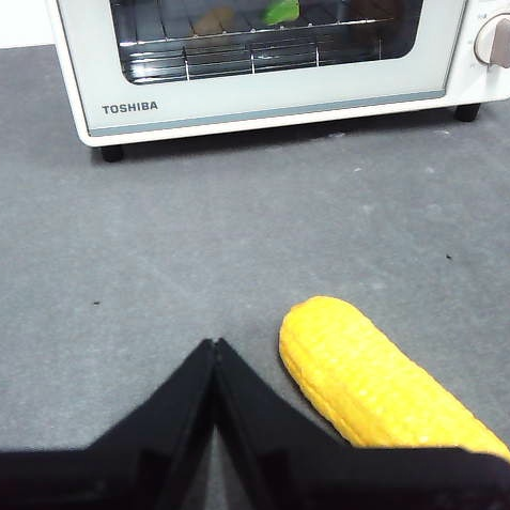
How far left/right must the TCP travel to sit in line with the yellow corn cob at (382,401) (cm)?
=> Right: 6.3 centimetres
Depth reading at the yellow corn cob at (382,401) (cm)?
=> 18.5 centimetres
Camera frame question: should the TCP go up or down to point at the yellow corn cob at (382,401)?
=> Down
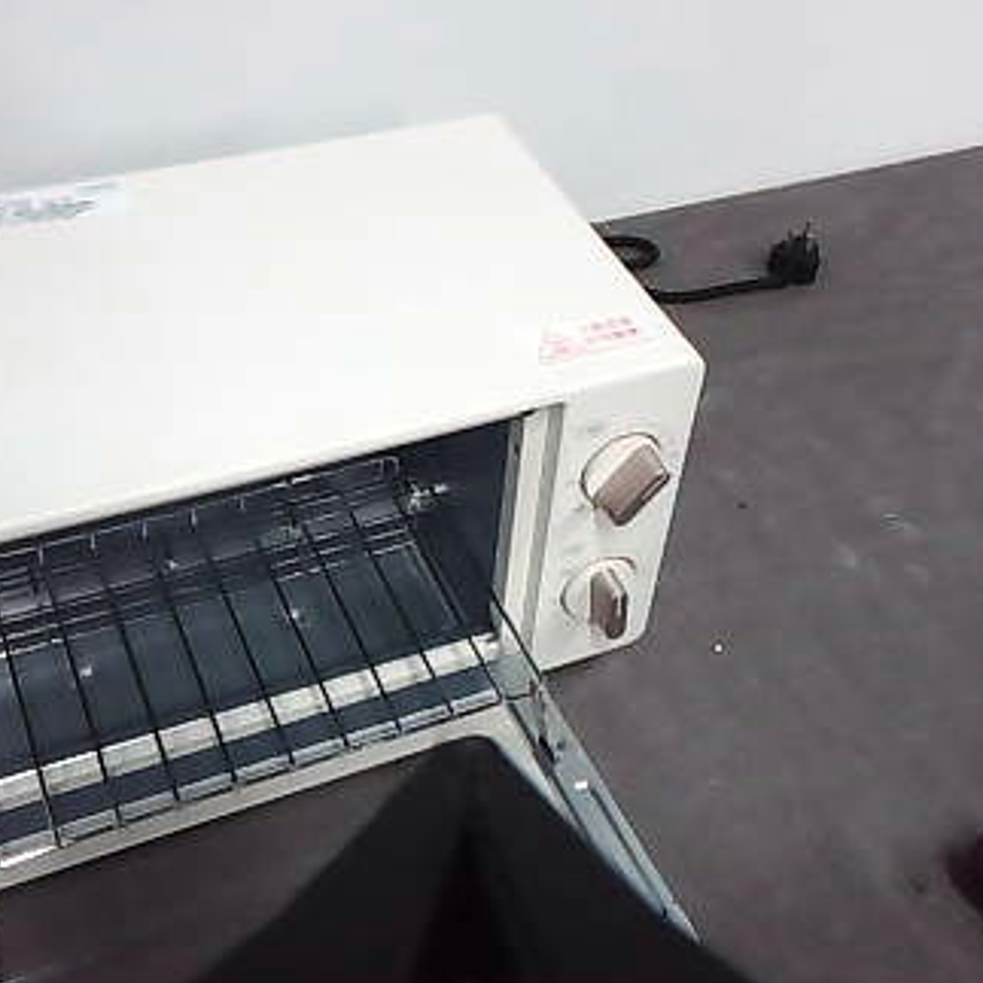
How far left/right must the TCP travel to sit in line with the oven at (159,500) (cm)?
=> Left: 10.7 centimetres
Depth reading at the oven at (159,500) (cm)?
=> 47.8 centimetres
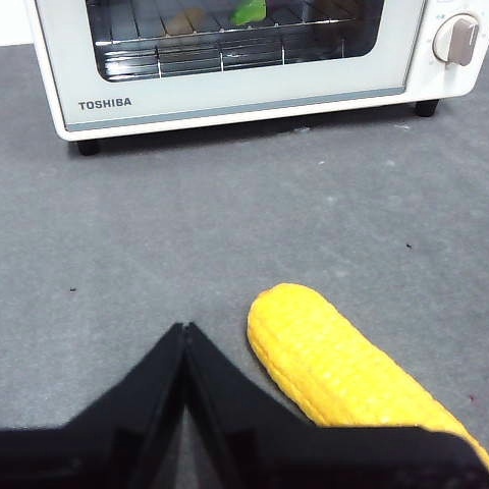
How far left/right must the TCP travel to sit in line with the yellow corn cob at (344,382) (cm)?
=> Right: 6.3 centimetres
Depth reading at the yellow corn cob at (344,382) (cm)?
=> 18.5 centimetres
